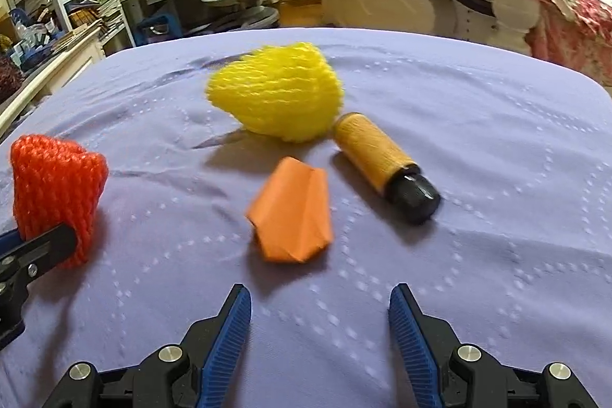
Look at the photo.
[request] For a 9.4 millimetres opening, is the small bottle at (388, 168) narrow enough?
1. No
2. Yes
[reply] 1
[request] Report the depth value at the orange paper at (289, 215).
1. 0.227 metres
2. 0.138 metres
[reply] 2
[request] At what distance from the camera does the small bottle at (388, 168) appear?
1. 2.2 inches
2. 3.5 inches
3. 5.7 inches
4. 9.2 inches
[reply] 3
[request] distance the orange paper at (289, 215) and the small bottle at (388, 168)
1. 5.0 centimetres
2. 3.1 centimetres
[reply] 1
